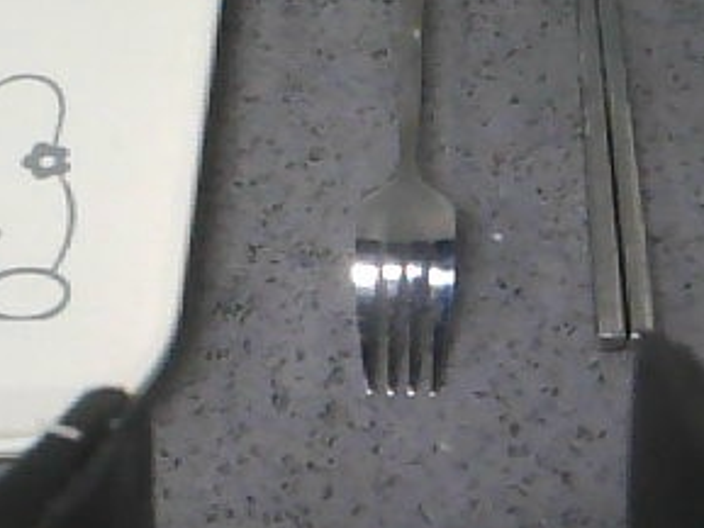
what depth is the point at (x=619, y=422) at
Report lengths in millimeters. 269 millimeters
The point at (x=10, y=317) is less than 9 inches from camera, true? nope
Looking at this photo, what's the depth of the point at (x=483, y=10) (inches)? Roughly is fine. 13 inches
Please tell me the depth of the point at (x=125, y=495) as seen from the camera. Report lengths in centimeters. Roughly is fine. 11 centimeters
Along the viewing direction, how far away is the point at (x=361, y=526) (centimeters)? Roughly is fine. 26 centimeters
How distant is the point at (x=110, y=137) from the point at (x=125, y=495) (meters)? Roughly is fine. 0.21 meters
